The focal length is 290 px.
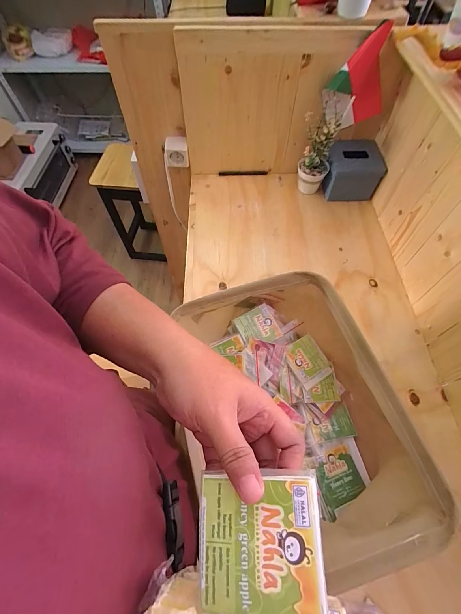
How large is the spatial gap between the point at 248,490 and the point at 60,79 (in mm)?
2504

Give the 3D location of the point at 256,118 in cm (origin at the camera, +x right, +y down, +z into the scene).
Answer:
(6.3, -45.8, 70.0)

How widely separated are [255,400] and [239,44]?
69.2cm

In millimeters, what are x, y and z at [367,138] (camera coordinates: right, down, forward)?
(343, -424, 724)

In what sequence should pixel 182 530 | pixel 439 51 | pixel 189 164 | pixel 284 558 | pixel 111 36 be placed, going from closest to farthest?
pixel 284 558
pixel 182 530
pixel 439 51
pixel 111 36
pixel 189 164

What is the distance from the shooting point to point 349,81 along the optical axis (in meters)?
0.597

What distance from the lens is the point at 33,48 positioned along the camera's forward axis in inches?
67.90

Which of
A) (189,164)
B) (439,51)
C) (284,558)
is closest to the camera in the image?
(284,558)

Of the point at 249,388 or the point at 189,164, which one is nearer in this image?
the point at 249,388

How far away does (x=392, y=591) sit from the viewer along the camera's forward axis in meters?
0.397

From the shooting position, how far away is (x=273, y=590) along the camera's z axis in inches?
6.07

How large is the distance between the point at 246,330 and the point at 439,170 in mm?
455

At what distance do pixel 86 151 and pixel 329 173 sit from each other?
204.8 centimetres

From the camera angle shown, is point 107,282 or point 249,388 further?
point 107,282

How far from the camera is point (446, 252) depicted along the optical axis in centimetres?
51.0

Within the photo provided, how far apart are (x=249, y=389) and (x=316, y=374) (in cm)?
32.7

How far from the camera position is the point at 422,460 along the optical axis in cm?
32.0

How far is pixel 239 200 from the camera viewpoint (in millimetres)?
768

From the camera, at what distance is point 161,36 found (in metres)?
0.560

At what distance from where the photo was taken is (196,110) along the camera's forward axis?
0.696 meters

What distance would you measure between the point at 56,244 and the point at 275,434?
25.6cm

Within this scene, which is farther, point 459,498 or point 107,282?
point 459,498

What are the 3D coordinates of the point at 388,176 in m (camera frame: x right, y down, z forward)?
(0.379, -0.313, 0.692)
